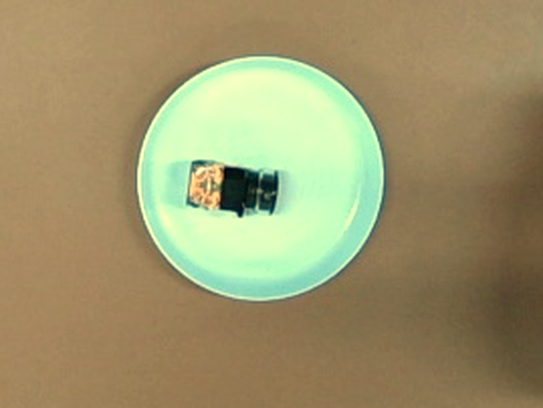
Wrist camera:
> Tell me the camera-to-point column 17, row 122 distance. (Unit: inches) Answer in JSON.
{"value_in": 23.1}
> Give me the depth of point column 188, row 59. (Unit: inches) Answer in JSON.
{"value_in": 23.6}
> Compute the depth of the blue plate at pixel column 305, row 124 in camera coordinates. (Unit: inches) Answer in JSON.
{"value_in": 24.1}
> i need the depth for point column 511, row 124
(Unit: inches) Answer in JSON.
{"value_in": 25.2}
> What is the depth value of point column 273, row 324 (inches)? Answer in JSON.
{"value_in": 25.0}
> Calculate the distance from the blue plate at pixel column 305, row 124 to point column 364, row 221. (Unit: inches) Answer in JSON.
{"value_in": 3.4}
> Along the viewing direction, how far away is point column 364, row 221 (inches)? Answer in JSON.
{"value_in": 24.4}
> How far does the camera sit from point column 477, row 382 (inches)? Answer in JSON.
{"value_in": 26.2}
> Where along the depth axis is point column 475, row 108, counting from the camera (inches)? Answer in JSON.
{"value_in": 25.0}
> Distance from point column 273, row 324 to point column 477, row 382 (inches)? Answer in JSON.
{"value_in": 6.8}
